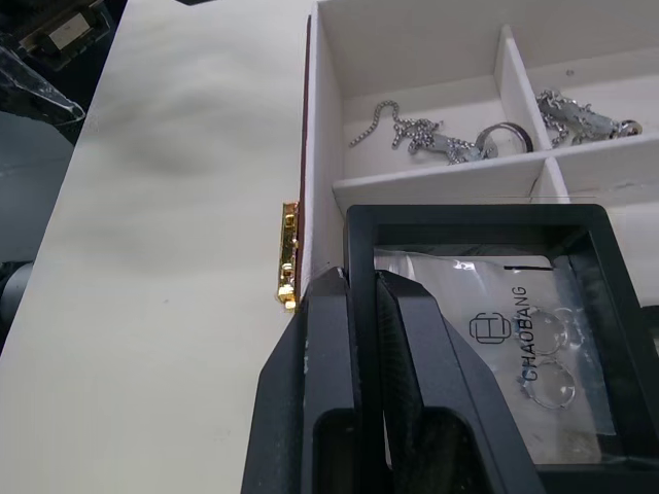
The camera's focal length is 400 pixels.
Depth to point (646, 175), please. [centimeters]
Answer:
It's about 14.9 cm away.
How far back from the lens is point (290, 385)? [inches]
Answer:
Roughly 2.5 in.
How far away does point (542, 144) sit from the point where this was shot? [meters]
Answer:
Its depth is about 0.146 m.
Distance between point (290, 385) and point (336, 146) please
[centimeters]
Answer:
approx 12.7 cm
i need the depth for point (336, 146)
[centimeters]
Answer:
It's about 17.3 cm away.
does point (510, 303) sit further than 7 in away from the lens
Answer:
No.
